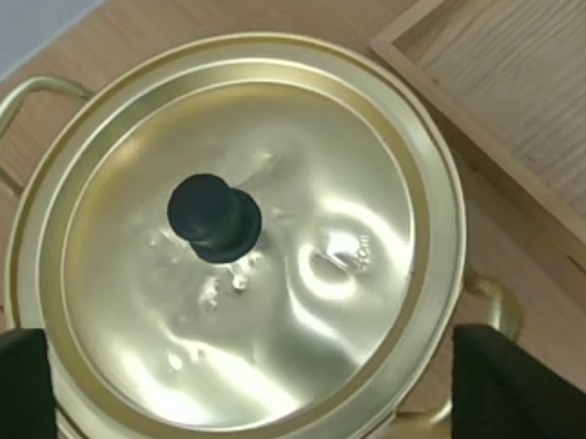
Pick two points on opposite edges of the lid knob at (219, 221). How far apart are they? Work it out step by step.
Actual size ≈ 3.4 cm
Endpoints: (181, 183), (249, 251)
Size in the image = √((249 - 181)² + (251 - 183)²) = 96 px
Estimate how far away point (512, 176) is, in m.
0.294
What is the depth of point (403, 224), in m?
0.245
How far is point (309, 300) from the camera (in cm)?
23.8
